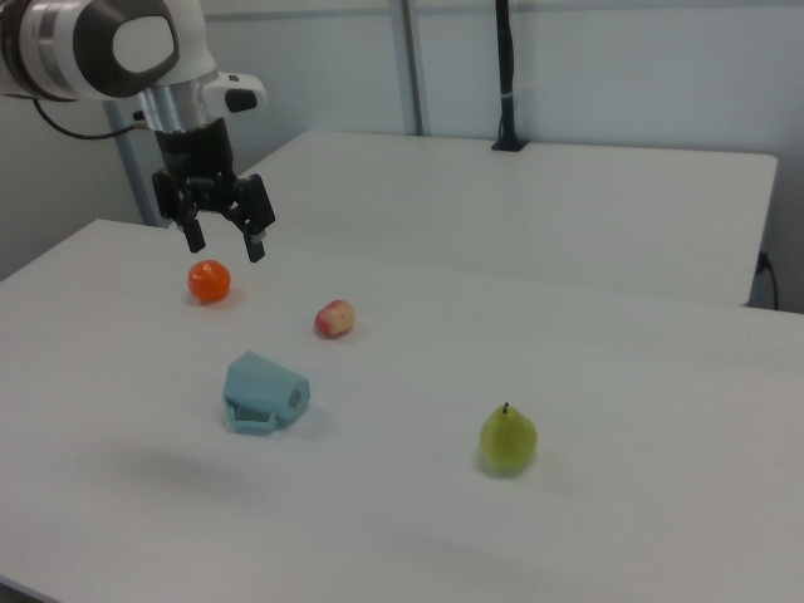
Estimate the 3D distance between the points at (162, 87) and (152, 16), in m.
0.083
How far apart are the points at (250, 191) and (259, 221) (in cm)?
3.5
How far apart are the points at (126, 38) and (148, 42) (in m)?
0.025
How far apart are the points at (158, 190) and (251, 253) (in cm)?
13.6
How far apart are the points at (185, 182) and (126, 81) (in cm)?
18.8
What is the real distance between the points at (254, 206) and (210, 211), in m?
0.068
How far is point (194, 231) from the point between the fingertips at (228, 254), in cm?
5.1
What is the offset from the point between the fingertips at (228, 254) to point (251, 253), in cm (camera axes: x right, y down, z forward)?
3.6, 0.1, -3.7
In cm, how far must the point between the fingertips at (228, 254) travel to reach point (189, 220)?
6.2
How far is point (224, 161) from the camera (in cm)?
83.7
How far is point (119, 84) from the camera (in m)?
0.694
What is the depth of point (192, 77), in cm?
77.5
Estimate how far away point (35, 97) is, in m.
0.746
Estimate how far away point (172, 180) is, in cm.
88.8
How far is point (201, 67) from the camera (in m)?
0.780
